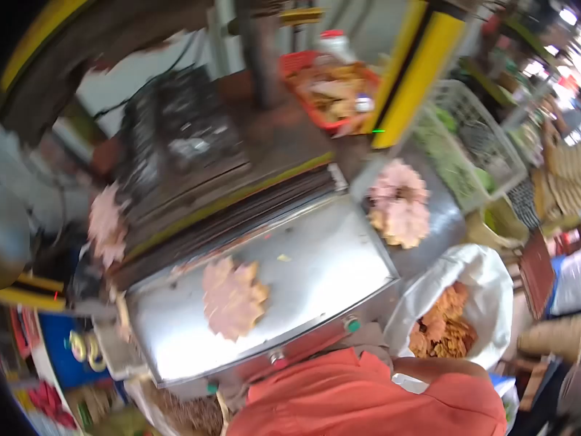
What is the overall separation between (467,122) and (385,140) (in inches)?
31.52

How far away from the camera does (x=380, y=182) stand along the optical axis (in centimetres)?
38.2

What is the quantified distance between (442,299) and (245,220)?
25.76 inches

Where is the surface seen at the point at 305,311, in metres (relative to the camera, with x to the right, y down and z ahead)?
(0.032, 0.221, 0.499)

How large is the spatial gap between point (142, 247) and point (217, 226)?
139mm

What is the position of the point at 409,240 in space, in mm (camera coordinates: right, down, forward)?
(214, 41, 361)

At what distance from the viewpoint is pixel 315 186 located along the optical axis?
1.277 ft

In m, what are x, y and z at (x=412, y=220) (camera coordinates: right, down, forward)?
(0.221, 0.004, 0.365)

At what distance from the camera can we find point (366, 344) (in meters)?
0.395

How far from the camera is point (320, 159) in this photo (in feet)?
1.195

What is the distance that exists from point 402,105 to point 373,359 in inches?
17.38

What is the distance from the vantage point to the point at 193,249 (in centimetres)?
36.1

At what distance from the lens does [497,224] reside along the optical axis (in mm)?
760

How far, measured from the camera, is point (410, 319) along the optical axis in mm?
444

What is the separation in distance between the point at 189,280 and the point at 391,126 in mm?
406

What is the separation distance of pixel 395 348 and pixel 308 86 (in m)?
0.662

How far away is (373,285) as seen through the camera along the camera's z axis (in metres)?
0.397

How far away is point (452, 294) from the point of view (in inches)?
22.66
